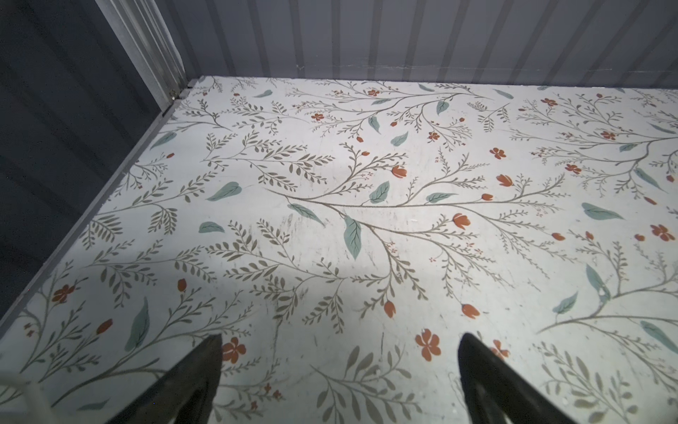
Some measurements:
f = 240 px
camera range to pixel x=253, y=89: 0.34 m.
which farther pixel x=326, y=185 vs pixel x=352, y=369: Pixel x=326, y=185.
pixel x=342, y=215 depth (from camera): 0.22 m.
